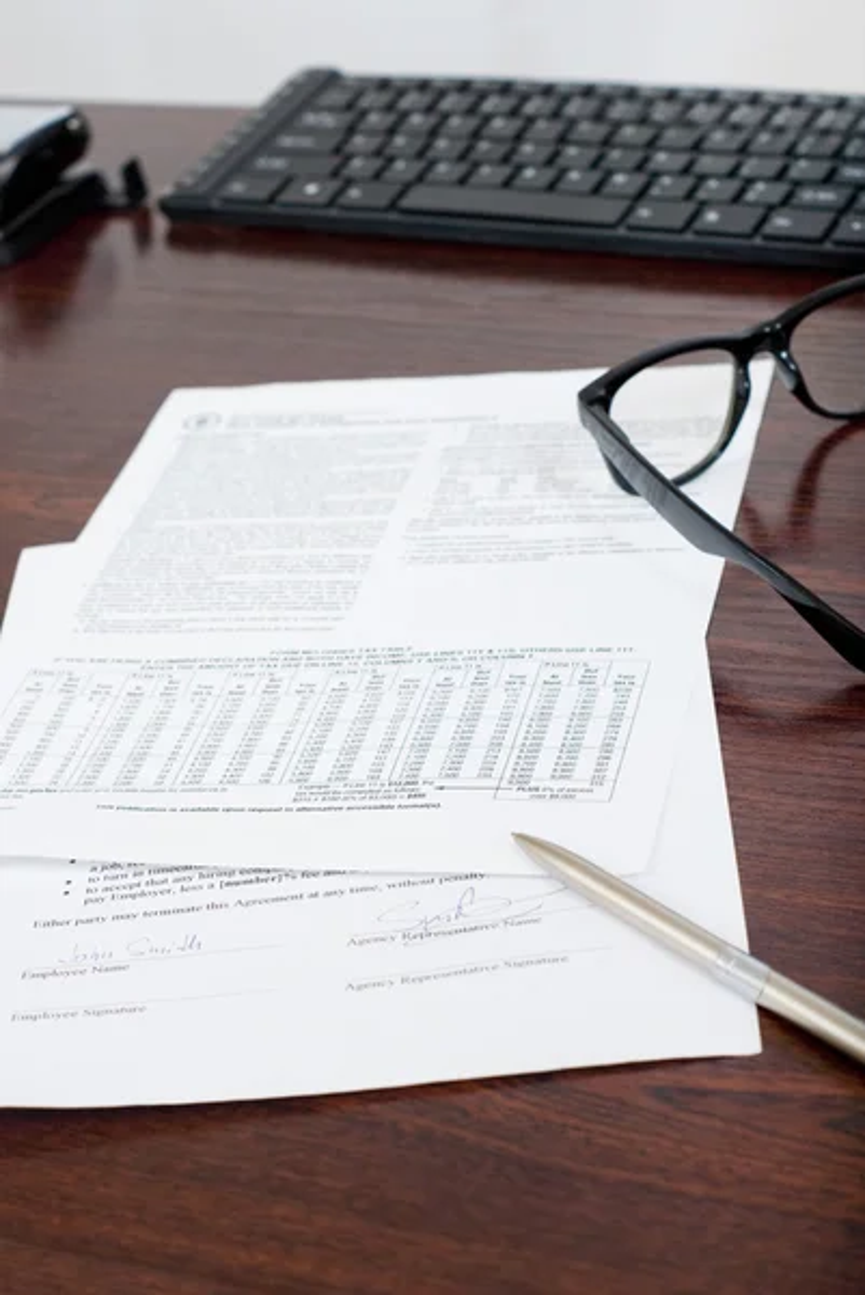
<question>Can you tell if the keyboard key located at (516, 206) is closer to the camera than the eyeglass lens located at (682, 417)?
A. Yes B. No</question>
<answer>B</answer>
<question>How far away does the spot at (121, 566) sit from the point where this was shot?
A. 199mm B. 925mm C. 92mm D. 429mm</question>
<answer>B</answer>
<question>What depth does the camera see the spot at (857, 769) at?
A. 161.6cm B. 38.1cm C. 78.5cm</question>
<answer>C</answer>
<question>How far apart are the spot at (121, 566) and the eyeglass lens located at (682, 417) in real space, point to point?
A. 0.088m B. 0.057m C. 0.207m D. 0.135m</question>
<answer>C</answer>
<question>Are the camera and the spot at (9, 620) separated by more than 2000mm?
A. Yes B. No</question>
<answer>B</answer>
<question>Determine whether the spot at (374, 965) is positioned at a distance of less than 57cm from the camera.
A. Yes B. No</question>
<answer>B</answer>
